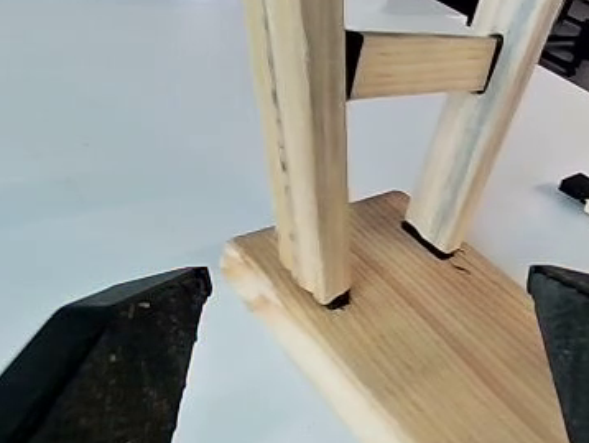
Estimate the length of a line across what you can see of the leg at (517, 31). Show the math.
Physical size ≈ 3.5 cm
Edges: (476, 15), (543, 42)
Size in the image = √((543 - 476)² + (42 - 15)²) = 72 px
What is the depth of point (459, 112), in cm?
26.1
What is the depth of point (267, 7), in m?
0.160
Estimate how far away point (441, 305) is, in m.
0.264
